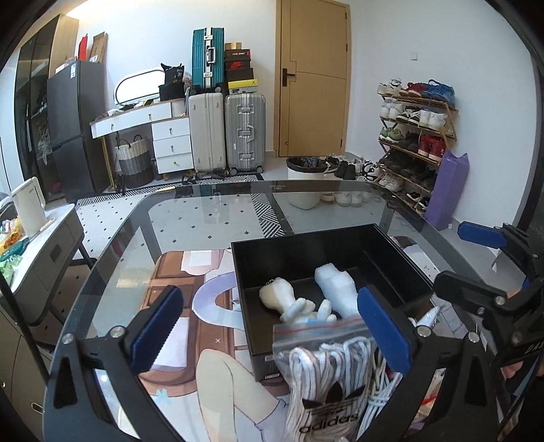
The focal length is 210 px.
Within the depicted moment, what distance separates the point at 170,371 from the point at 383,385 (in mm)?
184

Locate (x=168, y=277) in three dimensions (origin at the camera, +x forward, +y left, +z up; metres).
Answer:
(0.249, 0.137, -0.068)

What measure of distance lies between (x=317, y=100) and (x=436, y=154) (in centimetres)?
151.1

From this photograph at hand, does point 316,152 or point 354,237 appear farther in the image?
point 316,152

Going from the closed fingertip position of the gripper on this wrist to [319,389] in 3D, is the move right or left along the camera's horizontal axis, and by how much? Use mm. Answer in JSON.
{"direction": "right", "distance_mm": 30}

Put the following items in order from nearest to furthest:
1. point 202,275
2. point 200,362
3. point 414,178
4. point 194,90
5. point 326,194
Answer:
point 200,362, point 202,275, point 326,194, point 414,178, point 194,90

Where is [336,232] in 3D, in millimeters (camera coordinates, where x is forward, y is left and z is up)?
(223, -72, -7)

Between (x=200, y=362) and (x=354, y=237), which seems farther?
(x=354, y=237)

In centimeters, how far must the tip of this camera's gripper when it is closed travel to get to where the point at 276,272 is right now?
10.0

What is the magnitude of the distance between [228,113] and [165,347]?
1.727 m

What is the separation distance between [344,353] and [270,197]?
15.53 inches

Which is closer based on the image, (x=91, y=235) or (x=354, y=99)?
(x=91, y=235)

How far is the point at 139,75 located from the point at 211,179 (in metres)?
1.384

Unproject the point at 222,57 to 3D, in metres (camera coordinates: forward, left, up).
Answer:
(1.283, 0.400, 1.404)

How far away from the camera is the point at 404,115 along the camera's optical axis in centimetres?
115.1

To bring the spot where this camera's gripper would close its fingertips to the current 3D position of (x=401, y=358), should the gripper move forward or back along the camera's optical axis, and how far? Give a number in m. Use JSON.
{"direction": "back", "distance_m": 0.076}

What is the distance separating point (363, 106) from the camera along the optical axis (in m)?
1.884

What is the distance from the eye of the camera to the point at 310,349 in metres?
0.110

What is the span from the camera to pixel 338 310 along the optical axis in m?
0.187

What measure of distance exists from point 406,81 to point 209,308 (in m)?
2.098

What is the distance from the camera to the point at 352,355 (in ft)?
0.349

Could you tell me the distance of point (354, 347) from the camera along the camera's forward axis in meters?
0.110

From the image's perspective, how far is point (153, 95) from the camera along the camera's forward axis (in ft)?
4.823

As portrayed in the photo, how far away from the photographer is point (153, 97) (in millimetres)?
1405

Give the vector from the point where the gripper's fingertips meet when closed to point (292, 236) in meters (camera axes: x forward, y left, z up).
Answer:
(0.078, -0.022, 0.024)

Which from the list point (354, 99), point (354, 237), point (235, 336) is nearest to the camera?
point (235, 336)

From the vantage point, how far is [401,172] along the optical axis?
1.365 metres
